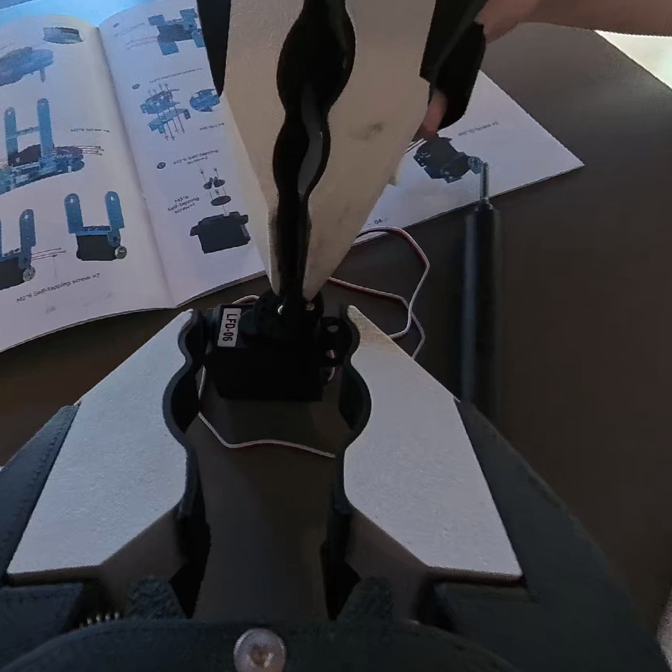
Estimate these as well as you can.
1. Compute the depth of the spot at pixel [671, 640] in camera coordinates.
0.129 meters.
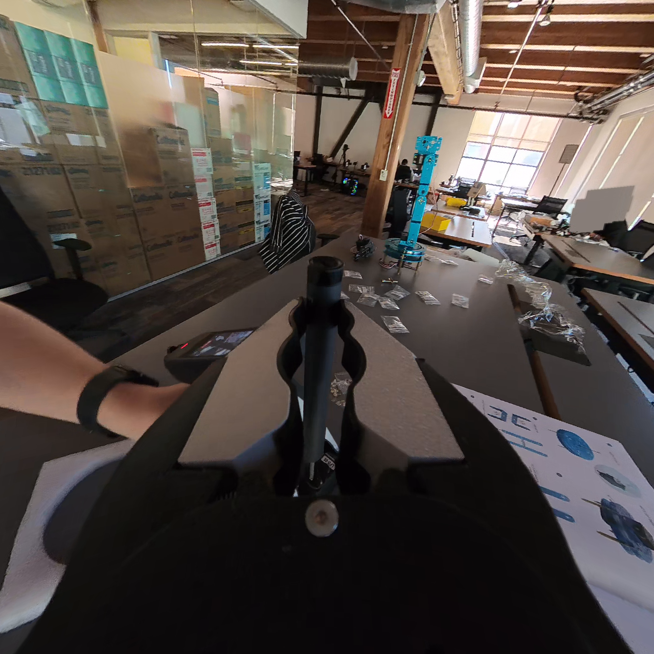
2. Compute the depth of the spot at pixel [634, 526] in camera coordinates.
0.267 meters.
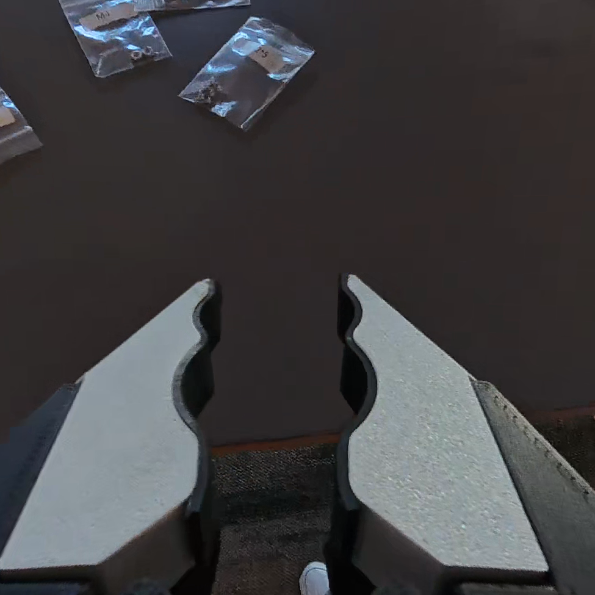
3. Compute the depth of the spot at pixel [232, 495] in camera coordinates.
1.141 meters.
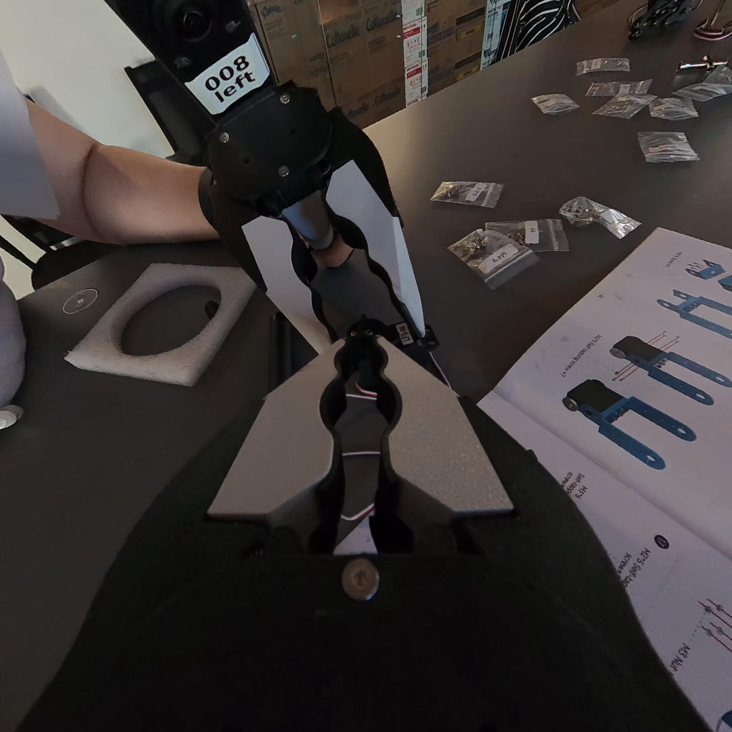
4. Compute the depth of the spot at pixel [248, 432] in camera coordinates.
0.083 meters.
